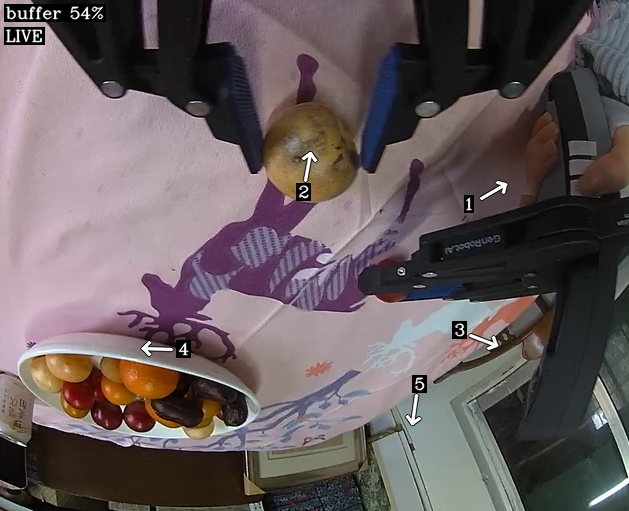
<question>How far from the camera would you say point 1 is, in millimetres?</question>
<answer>About 193 mm.</answer>
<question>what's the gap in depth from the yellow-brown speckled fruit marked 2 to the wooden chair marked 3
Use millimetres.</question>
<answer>About 841 mm.</answer>
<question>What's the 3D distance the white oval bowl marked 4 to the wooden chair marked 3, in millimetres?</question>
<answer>About 1152 mm.</answer>
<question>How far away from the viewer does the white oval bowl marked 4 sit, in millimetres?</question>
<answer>About 180 mm.</answer>
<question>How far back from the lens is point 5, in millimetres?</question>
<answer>About 1231 mm.</answer>
